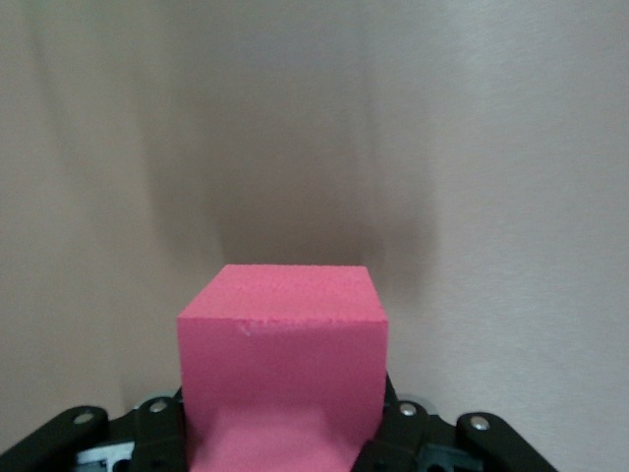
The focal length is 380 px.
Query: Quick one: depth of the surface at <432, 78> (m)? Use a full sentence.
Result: Measured from the camera, the surface at <432, 78> is 0.169 m away.
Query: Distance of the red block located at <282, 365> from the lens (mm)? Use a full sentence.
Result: From the viewpoint of this photo, the red block located at <282, 365> is 108 mm away.
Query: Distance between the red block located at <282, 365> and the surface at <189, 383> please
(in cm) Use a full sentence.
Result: distance from the red block located at <282, 365> to the surface at <189, 383> is roughly 2.8 cm
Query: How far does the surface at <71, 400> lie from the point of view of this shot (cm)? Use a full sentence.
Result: The surface at <71, 400> lies at roughly 24.6 cm from the camera.
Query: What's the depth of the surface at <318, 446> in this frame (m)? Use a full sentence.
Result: Seen from the camera, the surface at <318, 446> lies at a depth of 0.112 m.
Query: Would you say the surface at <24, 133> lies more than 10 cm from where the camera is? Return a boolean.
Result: True
